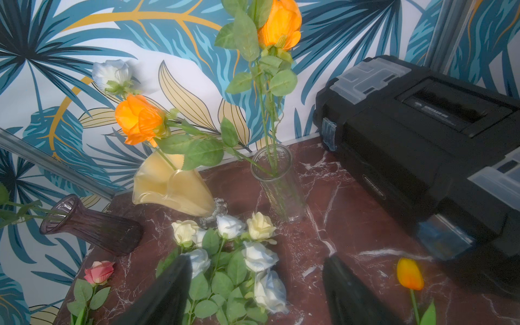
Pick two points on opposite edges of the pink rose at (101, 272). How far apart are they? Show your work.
Physical size ≈ 5.8 cm
Opposite edges: (92, 264), (107, 278)
Apparent size = √((107 − 92)² + (278 − 264)²) = 21 px
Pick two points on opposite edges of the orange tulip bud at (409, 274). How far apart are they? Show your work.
Physical size ≈ 3.7 cm
Opposite edges: (398, 279), (419, 270)
Apparent size = √((419 − 398)² + (279 − 270)²) = 23 px
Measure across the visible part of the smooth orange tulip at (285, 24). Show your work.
Physical size ≈ 4.9 cm
Opposite edges: (265, 23), (301, 25)
Apparent size = √((301 − 265)² + (25 − 23)²) = 36 px
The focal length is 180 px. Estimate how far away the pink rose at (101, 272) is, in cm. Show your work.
Depth = focal length × physical size / apparent size = 180 × 5.8 / 21 = 49.7 cm
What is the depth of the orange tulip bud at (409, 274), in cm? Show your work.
Depth = focal length × physical size / apparent size = 180 × 3.7 / 23 = 29.0 cm
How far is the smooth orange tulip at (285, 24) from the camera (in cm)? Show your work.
Depth = focal length × physical size / apparent size = 180 × 4.9 / 36 = 24.5 cm
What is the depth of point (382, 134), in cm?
31.2
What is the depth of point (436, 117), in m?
0.289
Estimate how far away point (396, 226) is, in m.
0.380
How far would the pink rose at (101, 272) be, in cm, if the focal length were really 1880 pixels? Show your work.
Depth = focal length × physical size / apparent size = 1880 × 5.8 / 21 = 519.2 cm
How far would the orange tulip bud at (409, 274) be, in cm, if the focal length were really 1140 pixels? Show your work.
Depth = focal length × physical size / apparent size = 1140 × 3.7 / 23 = 183.4 cm
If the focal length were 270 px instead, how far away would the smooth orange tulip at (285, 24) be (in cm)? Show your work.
Depth = focal length × physical size / apparent size = 270 × 4.9 / 36 = 36.8 cm
